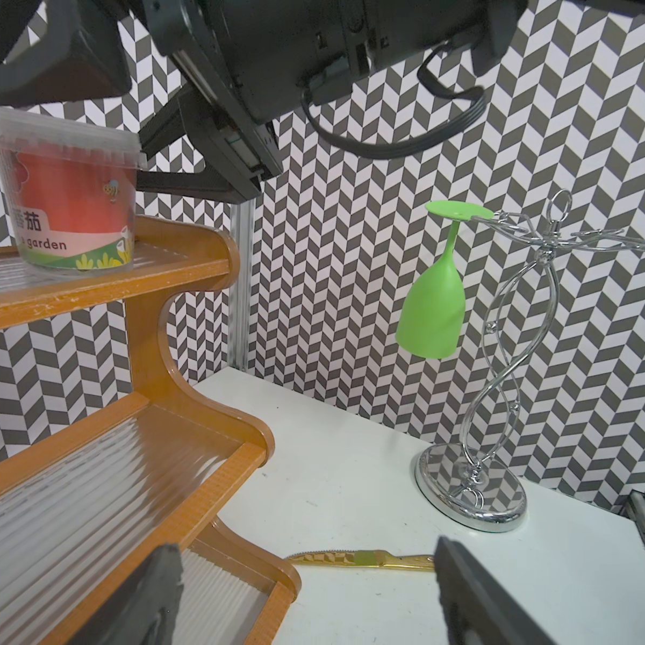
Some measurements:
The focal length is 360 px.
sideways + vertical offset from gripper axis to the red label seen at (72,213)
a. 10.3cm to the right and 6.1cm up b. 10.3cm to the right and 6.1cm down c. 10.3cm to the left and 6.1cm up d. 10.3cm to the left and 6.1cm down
c. 10.3cm to the left and 6.1cm up
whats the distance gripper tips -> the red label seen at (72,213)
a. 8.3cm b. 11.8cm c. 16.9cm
c. 16.9cm
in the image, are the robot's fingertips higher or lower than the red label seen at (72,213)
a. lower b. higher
a. lower
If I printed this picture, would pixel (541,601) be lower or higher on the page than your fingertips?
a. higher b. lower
b. lower
